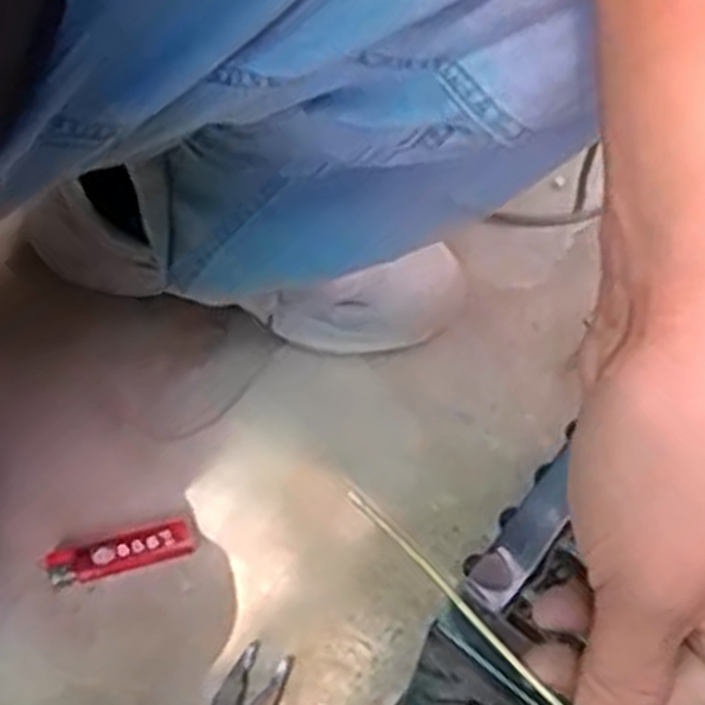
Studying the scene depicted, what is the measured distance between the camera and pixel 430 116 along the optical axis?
423 mm

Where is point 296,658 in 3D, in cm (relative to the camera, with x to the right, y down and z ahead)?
(-3.2, 18.0, 62.8)

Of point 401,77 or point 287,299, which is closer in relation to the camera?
point 401,77

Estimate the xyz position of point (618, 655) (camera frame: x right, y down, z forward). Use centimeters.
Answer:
(6.6, 7.5, 26.0)

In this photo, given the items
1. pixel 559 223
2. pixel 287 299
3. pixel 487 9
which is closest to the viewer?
pixel 487 9

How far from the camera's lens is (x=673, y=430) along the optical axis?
243 mm

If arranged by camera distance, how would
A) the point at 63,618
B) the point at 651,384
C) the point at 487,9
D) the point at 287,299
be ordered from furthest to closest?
the point at 287,299 > the point at 63,618 > the point at 487,9 > the point at 651,384

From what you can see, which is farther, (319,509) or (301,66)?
(319,509)

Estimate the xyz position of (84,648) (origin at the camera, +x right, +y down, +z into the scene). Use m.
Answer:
(-0.155, 0.172, 0.625)

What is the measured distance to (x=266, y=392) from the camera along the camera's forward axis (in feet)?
2.337

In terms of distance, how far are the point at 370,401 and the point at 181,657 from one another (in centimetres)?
20.3

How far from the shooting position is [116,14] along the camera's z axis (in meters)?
0.407

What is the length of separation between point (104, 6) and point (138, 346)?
0.342 m

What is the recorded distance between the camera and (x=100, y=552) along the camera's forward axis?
0.640m

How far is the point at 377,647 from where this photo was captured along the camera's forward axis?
24.89 inches

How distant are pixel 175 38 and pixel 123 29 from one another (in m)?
0.021

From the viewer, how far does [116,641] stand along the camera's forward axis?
2.064 ft

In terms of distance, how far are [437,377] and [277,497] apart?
13.7 cm

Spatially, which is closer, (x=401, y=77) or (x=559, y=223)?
(x=401, y=77)

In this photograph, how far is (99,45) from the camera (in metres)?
0.416

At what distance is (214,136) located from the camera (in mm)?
569

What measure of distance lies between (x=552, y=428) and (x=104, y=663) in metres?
0.315

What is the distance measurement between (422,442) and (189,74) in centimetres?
35.2
